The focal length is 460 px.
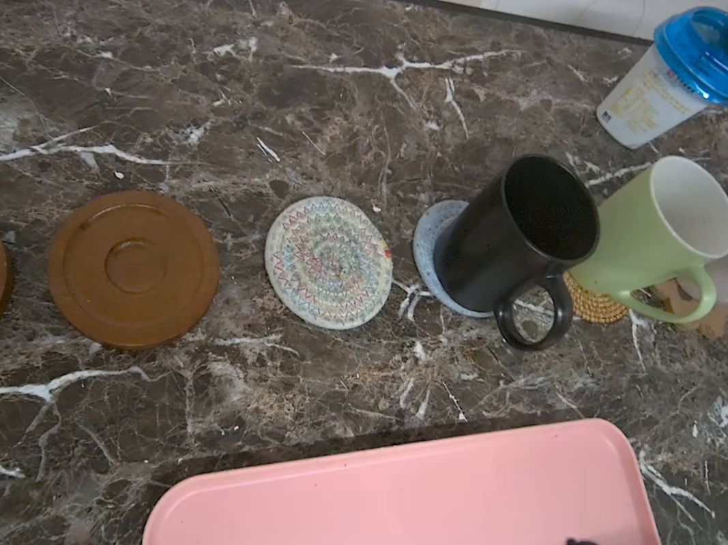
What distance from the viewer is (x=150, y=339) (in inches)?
11.49

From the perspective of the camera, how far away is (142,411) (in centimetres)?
28.3

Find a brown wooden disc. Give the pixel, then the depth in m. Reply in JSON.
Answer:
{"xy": [132, 271], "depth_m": 0.308}

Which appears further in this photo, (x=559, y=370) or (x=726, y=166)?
(x=726, y=166)

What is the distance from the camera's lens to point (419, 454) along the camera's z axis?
1.092ft

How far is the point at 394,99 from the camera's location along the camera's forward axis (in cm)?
46.5

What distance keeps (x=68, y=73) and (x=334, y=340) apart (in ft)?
0.935

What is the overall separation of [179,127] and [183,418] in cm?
21.8

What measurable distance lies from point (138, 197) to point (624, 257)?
381mm

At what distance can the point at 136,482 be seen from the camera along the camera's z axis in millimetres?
266

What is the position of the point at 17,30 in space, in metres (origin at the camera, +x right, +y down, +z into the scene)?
(-0.271, -0.176, 0.354)

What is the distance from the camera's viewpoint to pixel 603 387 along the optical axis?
0.422m

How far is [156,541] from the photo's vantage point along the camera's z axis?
252 mm

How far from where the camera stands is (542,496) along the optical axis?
35.6 centimetres

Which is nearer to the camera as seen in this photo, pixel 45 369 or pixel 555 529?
pixel 45 369

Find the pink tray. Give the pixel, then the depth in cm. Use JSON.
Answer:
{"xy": [391, 526], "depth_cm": 30.8}

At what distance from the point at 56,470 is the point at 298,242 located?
0.706ft

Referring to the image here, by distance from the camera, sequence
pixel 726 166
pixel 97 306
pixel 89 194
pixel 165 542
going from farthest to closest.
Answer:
pixel 726 166
pixel 89 194
pixel 97 306
pixel 165 542

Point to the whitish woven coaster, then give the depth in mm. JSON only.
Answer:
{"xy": [327, 261], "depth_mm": 364}

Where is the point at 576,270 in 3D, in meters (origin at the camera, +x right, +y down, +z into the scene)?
(0.194, 0.000, 0.441)
